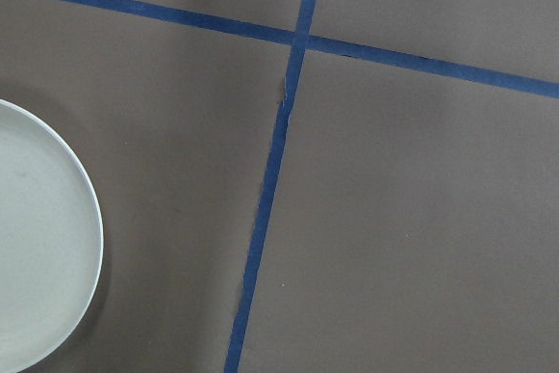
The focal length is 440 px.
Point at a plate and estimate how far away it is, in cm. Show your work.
Location: (23, 232)
Endpoints: (23, 109), (23, 369)
Apparent size = 369 - 109 = 260 px
Actual size ≈ 18.5 cm
Depth = focal length · actual size / apparent size = 440 · 18.5 / 260 = 31.3 cm
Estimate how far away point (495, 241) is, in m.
0.318
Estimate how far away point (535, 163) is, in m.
0.315
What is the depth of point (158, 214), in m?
0.331
